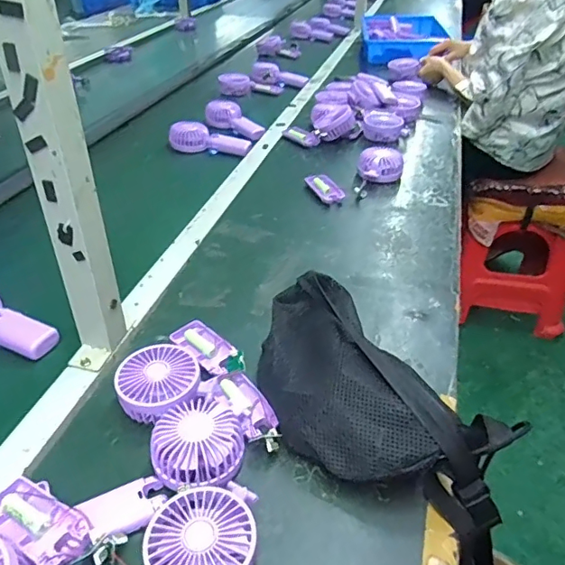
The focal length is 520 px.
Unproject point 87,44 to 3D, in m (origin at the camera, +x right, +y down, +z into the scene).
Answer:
(-0.956, -1.163, 2.540)

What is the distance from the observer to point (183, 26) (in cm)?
253.8

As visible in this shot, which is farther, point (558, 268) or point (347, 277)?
point (558, 268)

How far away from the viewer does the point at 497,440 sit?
46.4 cm

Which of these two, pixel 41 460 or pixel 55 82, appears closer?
pixel 55 82

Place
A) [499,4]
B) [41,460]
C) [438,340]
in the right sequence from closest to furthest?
[41,460], [438,340], [499,4]

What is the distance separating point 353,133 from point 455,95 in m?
0.455

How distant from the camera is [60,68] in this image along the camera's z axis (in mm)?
455

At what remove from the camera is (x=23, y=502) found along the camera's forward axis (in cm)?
45.2

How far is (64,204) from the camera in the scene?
51.4 cm

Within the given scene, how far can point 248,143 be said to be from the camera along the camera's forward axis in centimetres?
119.5

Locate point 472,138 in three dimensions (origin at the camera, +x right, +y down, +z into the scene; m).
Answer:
(0.545, -0.413, 1.491)

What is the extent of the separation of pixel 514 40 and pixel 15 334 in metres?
1.308

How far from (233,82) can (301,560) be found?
4.695ft

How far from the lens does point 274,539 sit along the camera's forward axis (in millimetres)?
451

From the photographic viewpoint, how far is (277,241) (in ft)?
2.770

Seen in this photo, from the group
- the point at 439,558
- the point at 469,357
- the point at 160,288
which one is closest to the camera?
the point at 439,558

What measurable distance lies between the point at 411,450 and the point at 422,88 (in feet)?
4.213

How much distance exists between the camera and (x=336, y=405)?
491 millimetres

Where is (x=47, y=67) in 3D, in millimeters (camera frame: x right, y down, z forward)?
(-201, -184, 445)

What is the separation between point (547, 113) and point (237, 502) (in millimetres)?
1397

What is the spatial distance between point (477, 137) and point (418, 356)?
1076mm

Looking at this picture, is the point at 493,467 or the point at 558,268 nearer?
the point at 493,467
